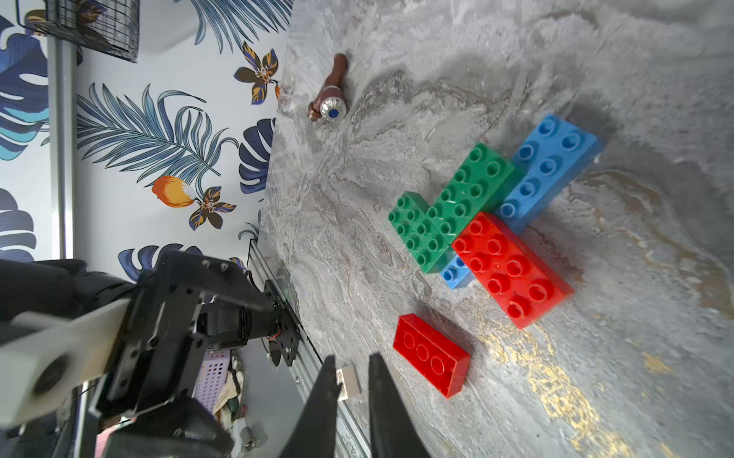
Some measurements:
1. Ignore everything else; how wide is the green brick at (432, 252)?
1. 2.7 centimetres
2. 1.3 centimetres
1
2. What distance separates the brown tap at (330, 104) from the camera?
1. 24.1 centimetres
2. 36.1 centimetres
2
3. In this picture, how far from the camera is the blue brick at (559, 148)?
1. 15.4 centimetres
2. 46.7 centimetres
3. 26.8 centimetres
1
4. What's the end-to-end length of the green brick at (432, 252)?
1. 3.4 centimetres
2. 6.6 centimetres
2
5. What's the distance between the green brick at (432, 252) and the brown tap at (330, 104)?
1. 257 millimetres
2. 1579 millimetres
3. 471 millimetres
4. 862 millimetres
1
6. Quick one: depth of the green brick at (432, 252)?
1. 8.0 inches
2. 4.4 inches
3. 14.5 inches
1
